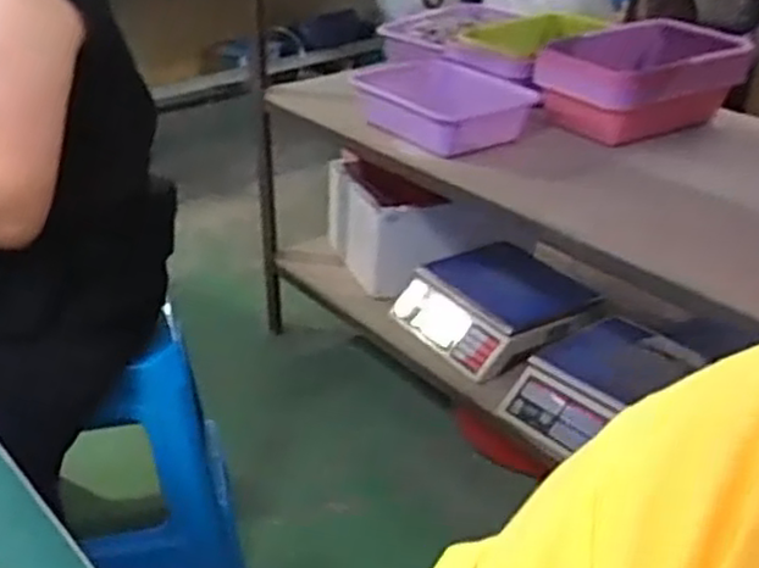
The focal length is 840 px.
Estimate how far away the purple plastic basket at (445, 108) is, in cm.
135.4
